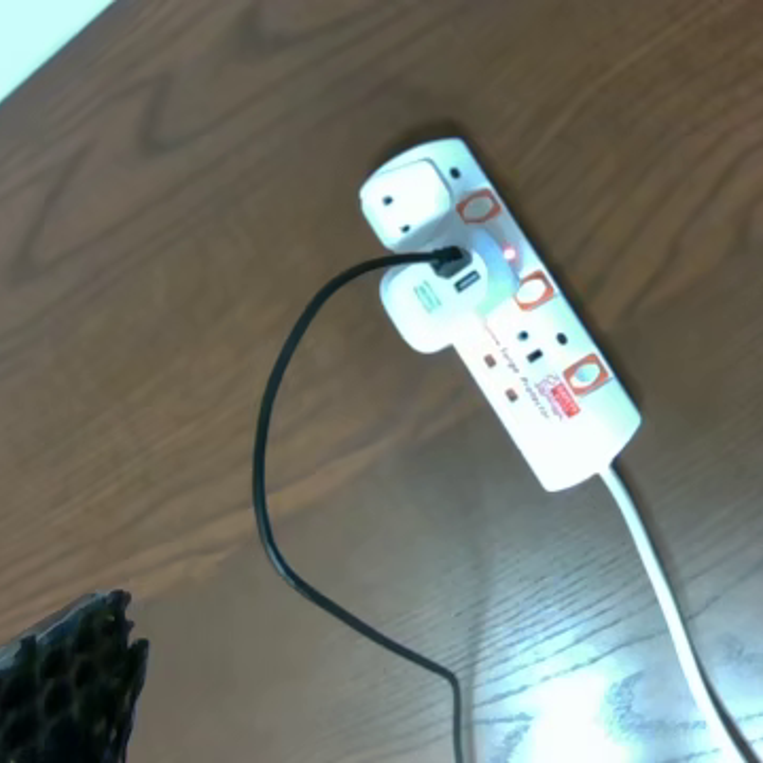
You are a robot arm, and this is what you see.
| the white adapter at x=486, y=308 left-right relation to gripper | Right. |
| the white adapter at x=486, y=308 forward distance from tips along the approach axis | 26.4 cm. |
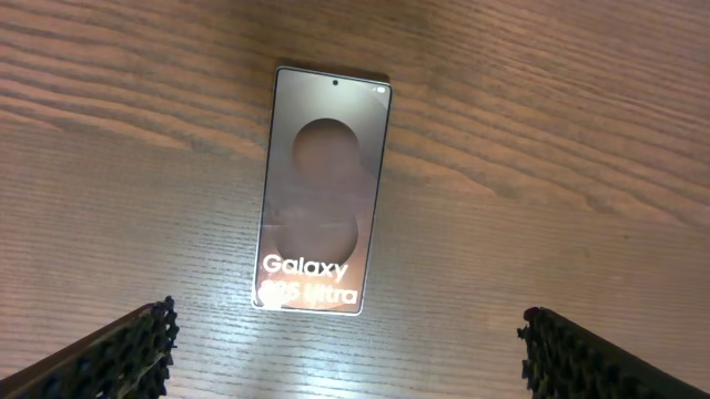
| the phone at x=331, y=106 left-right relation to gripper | Left. |
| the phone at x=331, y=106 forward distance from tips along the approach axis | 16.5 cm. |
